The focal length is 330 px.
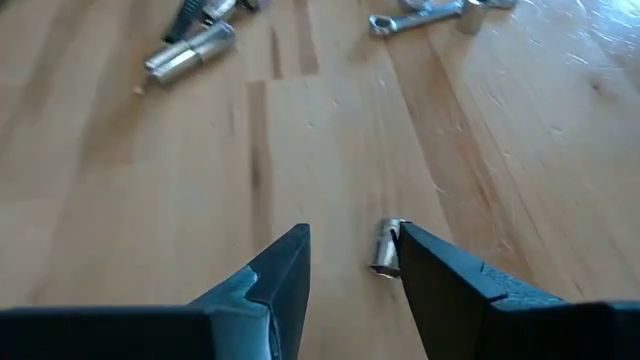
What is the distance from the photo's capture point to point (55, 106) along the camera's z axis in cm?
18.5

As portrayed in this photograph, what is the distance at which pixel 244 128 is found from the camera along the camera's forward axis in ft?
0.573

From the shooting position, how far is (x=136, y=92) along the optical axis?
0.189 m

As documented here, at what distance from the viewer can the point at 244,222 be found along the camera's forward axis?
5.83 inches

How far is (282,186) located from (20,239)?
12.1 centimetres

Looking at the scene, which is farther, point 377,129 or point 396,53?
point 396,53

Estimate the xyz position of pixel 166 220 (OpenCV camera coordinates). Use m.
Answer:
(-0.074, 0.018, 0.149)

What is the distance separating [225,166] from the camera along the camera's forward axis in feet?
0.535

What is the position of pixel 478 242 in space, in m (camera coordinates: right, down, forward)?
(0.067, 0.027, 0.142)

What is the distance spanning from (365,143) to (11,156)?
18.6 centimetres

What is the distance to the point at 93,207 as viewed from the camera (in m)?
0.153

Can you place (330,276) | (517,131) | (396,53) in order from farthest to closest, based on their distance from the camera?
(396,53) > (517,131) > (330,276)

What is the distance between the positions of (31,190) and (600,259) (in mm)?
265

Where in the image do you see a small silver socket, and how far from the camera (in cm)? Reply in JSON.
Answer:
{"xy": [386, 248], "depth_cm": 13.9}

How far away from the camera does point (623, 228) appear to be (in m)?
0.144

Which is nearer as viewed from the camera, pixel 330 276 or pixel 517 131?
pixel 330 276

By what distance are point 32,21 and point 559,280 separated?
350 mm

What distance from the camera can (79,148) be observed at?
0.558 ft
